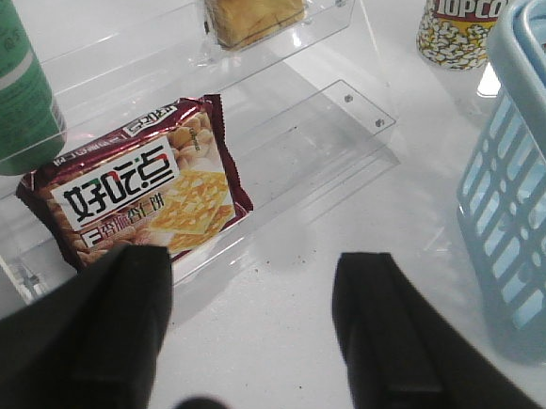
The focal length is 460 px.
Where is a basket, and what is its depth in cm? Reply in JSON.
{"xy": [507, 189], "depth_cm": 32.1}
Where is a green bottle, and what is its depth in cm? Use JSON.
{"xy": [8, 117], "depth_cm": 27.9}
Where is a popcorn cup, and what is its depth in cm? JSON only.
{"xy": [466, 2], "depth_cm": 47.0}
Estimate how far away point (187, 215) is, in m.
0.352
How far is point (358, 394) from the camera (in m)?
0.091
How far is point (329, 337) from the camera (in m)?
0.352
